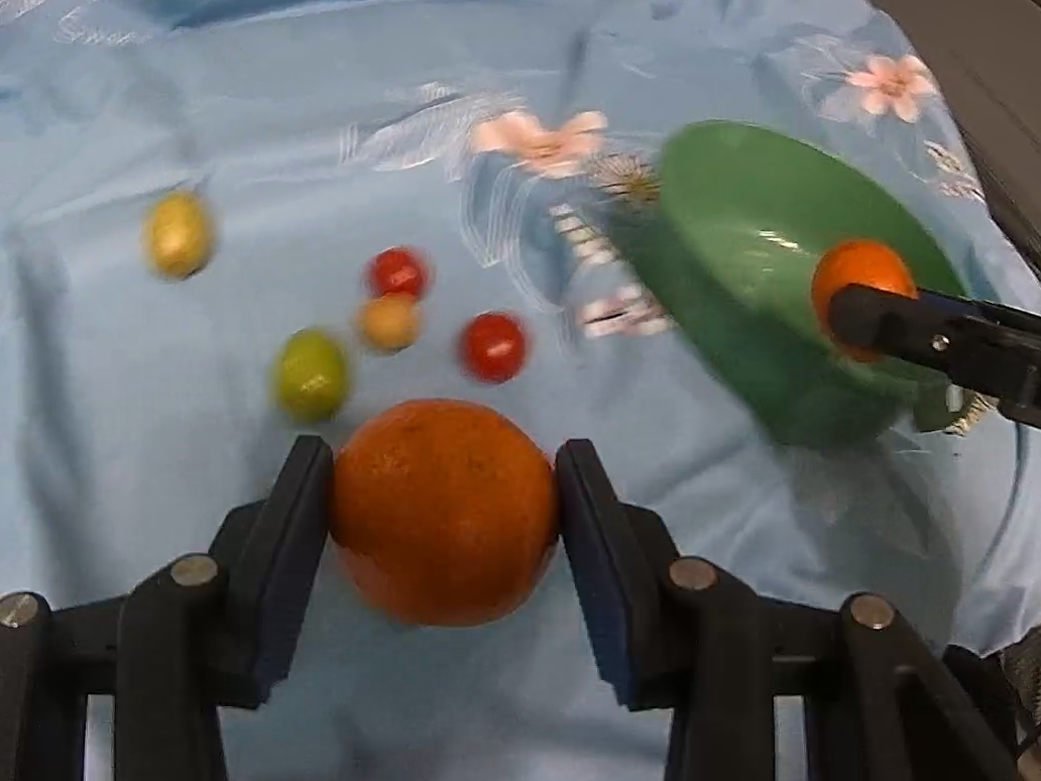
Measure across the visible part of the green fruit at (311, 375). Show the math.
True size ≈ 2.9 cm
Opposite edges: (275, 375), (347, 375)
Apparent size = 347 − 275 = 72 px
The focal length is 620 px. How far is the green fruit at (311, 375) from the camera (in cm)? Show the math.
Distance from the camera = focal length × true size / apparent size = 620 × 2.9 / 72 = 25.0 cm
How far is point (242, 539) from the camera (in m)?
0.086
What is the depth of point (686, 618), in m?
0.067
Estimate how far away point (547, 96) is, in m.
0.458
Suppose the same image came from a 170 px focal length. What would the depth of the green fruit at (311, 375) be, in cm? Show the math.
Distance from the camera = focal length × true size / apparent size = 170 × 2.9 / 72 = 6.8 cm
